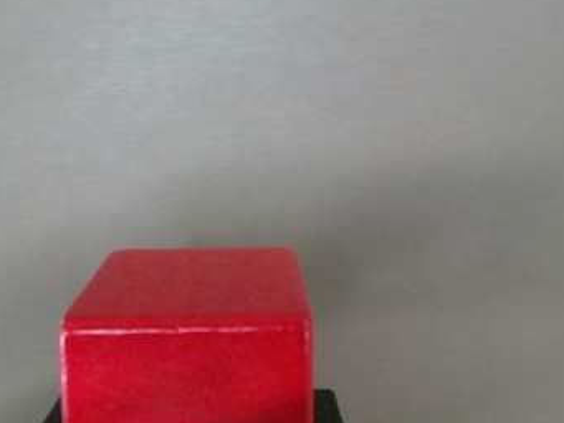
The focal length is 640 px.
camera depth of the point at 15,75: 215 millimetres
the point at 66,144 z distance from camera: 219 millimetres
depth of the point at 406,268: 236 millimetres
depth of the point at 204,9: 220 millimetres
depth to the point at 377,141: 231 millimetres
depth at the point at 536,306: 243 millimetres
